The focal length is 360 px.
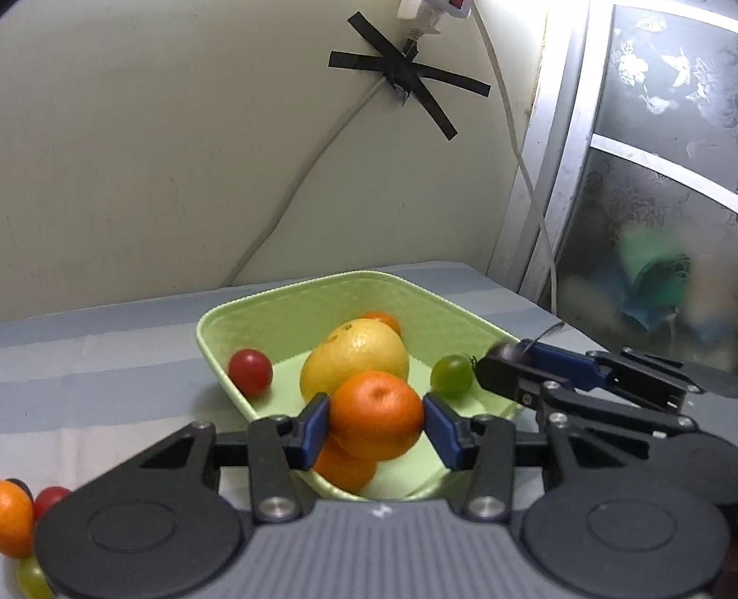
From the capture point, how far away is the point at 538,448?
86mm

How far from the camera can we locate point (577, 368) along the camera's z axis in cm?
15.7

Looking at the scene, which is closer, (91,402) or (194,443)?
(194,443)

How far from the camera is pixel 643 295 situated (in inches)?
15.79

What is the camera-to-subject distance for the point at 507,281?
564mm

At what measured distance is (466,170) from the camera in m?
0.459

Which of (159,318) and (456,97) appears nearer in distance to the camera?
(159,318)

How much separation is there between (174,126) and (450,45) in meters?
0.328

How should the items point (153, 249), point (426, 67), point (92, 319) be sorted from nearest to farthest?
point (92, 319), point (153, 249), point (426, 67)

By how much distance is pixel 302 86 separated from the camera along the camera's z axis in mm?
305

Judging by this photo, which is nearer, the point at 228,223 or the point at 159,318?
the point at 159,318

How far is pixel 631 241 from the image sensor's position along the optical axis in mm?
405

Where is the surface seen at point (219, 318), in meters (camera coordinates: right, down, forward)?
(-0.094, 0.011, 0.209)

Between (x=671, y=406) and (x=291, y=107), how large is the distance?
0.381m

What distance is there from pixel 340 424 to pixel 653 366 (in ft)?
0.535

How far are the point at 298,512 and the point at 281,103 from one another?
34.8 centimetres

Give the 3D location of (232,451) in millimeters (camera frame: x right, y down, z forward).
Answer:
(-39, 42, 89)

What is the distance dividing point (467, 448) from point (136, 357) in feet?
0.818

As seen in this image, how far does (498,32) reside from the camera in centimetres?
36.3

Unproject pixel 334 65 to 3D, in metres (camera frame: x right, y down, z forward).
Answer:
(-0.038, -0.241, 0.306)

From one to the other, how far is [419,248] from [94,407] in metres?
0.422

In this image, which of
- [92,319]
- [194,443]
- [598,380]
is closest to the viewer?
[194,443]

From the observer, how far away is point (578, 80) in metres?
0.403
